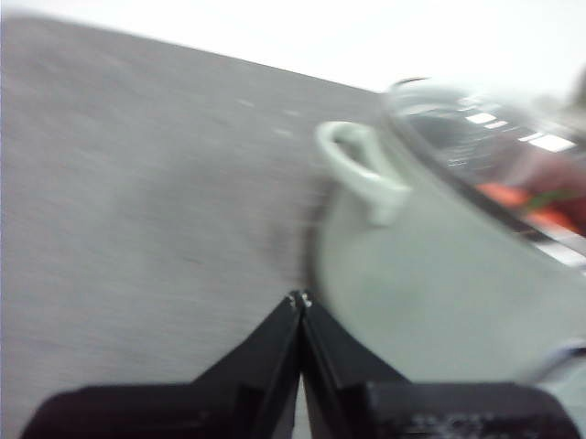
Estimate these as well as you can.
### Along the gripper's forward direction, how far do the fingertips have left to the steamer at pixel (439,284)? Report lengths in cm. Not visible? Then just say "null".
5.8 cm

